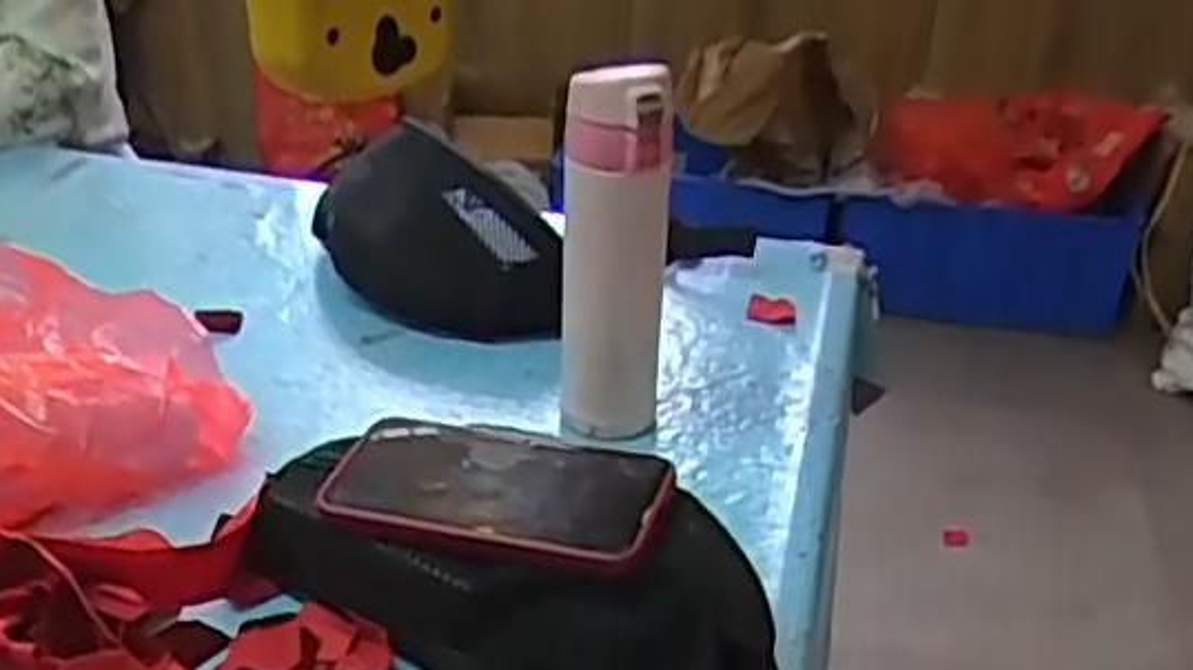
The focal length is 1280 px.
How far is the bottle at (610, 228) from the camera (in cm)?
73.8
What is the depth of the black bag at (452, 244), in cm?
91.8
